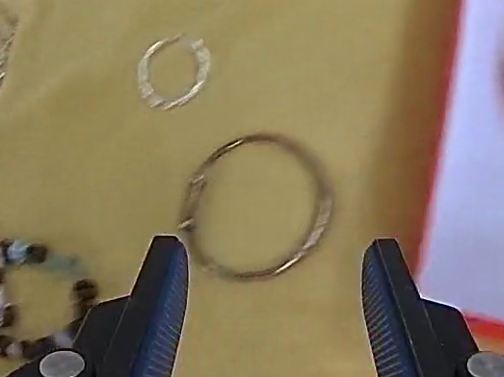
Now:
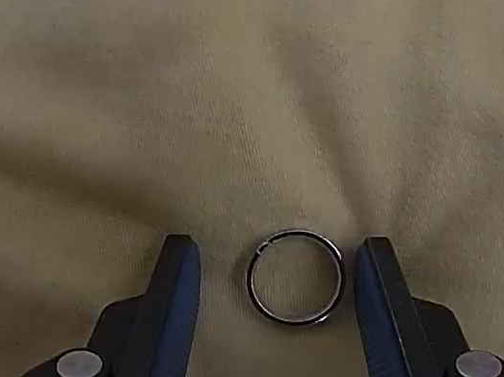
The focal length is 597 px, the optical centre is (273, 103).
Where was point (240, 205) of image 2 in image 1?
out of view
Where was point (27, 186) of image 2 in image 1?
out of view
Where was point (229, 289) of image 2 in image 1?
out of view
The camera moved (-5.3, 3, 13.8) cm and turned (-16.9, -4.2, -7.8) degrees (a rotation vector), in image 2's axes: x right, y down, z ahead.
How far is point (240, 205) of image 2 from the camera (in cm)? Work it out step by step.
In image 1: out of view, so can't triangulate
Estimated depth ~ 11.4 cm
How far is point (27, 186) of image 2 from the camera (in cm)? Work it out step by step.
In image 1: out of view, so can't triangulate
Estimated depth ~ 12.1 cm
